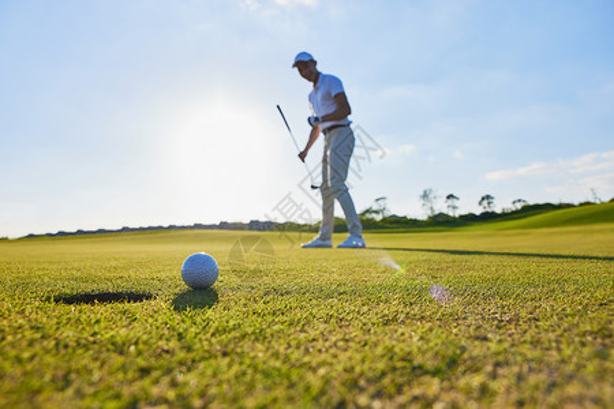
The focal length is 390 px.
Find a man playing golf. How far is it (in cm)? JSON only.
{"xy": [333, 152], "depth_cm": 352.1}
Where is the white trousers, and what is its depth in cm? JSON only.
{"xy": [337, 182], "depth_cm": 353.2}
